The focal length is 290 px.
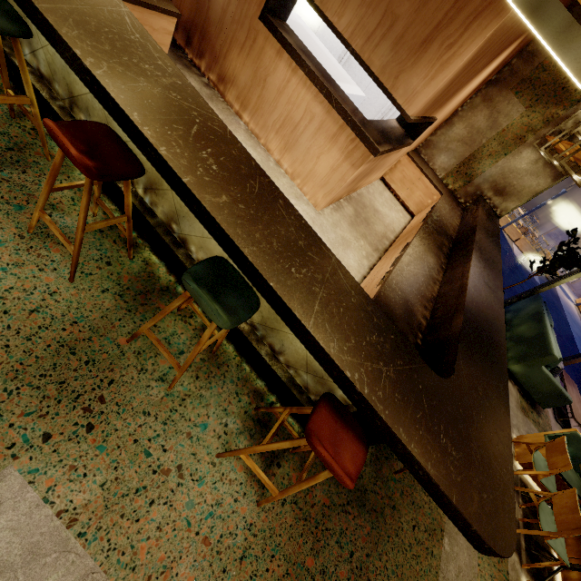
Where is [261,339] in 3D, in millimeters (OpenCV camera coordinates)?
(-236, 402, 2402)

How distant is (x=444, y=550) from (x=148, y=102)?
423 cm

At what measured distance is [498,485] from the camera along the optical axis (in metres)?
1.66

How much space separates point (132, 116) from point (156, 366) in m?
1.53

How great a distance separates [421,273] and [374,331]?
7.10ft

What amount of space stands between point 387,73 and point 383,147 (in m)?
0.77

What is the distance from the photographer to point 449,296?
3152mm

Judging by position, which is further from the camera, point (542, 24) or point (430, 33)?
point (430, 33)

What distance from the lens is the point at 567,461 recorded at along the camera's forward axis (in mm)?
3258

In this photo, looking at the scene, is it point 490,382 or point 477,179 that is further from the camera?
point 477,179

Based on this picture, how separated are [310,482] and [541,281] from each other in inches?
729

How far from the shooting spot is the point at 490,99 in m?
5.78

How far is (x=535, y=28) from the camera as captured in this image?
1.02 metres

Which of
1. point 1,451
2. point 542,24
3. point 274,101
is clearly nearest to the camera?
point 542,24

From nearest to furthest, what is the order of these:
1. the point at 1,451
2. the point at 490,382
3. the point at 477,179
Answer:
the point at 1,451
the point at 490,382
the point at 477,179

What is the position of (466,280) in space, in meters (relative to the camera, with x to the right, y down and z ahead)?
(1.91, -0.11, 3.16)

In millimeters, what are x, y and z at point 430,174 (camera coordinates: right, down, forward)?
(3089, -2549, 6398)

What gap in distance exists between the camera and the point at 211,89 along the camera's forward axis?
14.1 ft

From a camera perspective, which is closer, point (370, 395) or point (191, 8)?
point (370, 395)

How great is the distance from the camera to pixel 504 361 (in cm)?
259

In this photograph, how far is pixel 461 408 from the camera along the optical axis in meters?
1.82

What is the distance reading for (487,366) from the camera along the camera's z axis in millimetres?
2338

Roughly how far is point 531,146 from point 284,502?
750 cm
